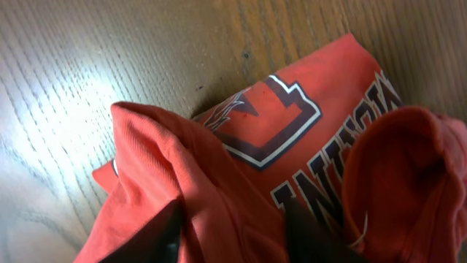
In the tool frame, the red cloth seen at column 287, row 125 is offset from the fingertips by 1.3 in to the right, 0.7 in up and 2.1 in forward.
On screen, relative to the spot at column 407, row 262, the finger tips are higher.
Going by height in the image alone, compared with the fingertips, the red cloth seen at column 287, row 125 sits higher.
